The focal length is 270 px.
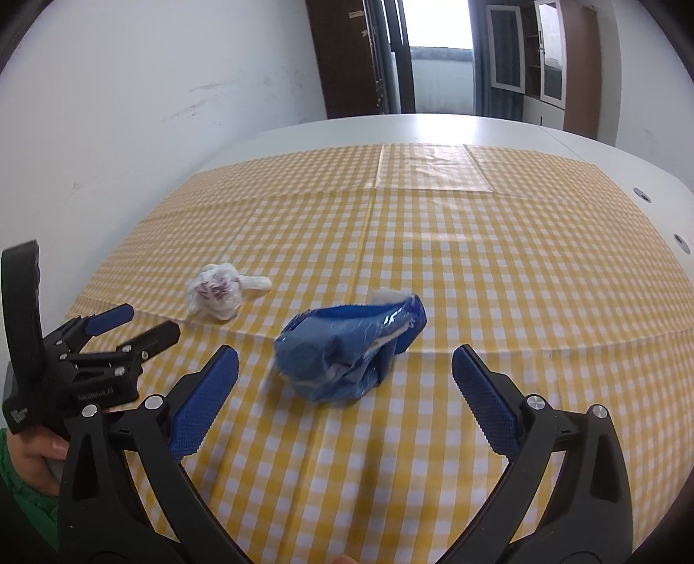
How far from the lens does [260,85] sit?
1056 millimetres

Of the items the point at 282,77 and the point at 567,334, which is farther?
the point at 282,77

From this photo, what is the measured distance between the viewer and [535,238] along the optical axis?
27.6 cm

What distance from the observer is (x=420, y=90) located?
8.758ft

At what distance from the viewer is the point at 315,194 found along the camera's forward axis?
1.372 ft

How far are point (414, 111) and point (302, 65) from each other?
5.915 feet

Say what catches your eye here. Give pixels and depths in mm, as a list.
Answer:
- tablecloth [477, 242]: 287 mm
- crumpled blue plastic bag [351, 349]: 131 mm
- large white table [433, 126]: 667 mm

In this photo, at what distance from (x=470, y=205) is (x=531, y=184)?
0.566ft

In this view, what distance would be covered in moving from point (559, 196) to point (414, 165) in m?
0.282

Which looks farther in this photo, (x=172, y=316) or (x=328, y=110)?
(x=328, y=110)

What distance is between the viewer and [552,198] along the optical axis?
336 mm

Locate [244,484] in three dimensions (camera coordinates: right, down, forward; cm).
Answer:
(-7.4, 15.4, 14.0)

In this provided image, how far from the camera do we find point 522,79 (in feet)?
5.724

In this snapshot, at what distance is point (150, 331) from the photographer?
142 mm

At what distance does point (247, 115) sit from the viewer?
101.3 cm

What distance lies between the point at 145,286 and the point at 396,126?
29.43 inches

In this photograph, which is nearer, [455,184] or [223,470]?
[223,470]

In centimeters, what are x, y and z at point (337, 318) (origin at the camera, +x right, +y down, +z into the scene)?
(-0.5, 2.5, 15.3)
